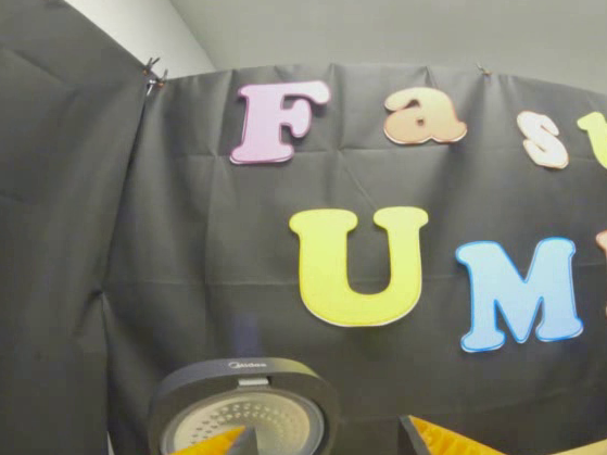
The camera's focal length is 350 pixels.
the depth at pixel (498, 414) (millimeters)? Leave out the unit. 637
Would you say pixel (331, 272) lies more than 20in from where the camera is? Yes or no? Yes
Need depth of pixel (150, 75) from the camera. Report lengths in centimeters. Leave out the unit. 117.9
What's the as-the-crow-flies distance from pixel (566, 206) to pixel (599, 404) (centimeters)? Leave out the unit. 66.9
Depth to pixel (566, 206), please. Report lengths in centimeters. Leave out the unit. 80.3
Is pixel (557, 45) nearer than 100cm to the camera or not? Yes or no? No
